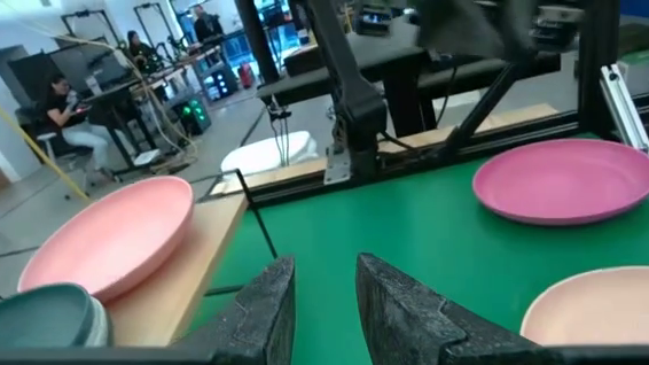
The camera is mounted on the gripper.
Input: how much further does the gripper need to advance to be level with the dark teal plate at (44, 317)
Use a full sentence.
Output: Counting only the direction the gripper points, the dark teal plate at (44, 317) is ahead of the jaw tips by 0.142m.
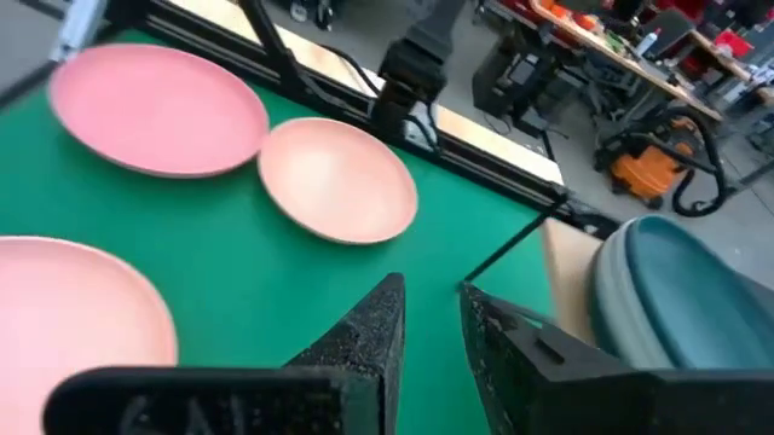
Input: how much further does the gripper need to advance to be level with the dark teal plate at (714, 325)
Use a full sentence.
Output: Counting only the direction the gripper points, the dark teal plate at (714, 325) is ahead of the jaw tips by 0.143m.
